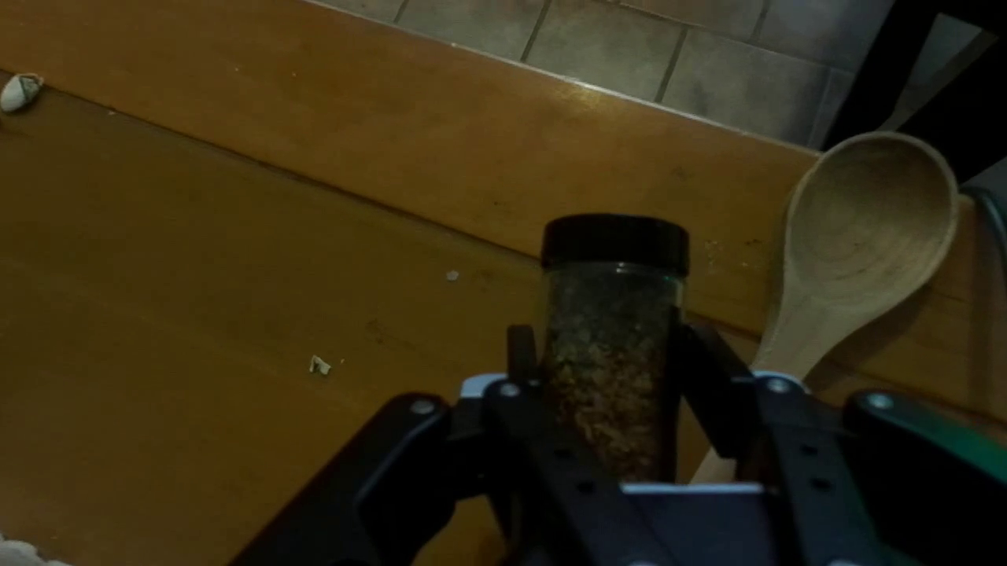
### What's the wooden spoon at pixel column 872, row 213's width, in millimeters? Number only.
51

